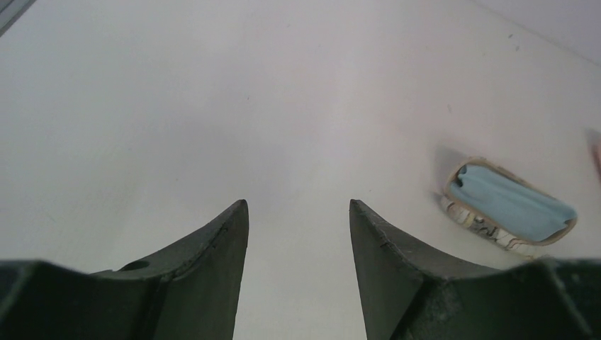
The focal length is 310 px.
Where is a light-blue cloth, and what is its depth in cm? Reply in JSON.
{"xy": [531, 214], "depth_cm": 34.8}
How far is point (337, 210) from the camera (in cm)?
31.2
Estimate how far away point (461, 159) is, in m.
0.394
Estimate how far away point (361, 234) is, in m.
0.118
